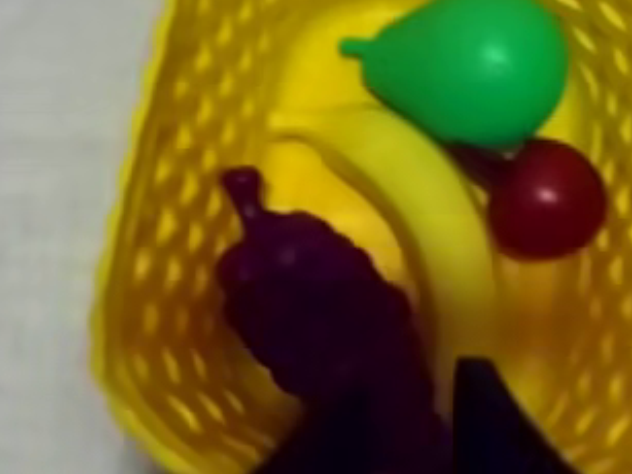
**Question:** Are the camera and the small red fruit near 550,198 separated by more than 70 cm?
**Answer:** nope

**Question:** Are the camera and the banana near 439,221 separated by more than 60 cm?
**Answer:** nope

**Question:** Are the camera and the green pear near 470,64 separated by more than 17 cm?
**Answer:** yep

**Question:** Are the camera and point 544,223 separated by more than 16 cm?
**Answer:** yep

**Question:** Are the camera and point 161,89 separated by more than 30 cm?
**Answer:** nope

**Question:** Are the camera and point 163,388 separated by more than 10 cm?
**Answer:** yep

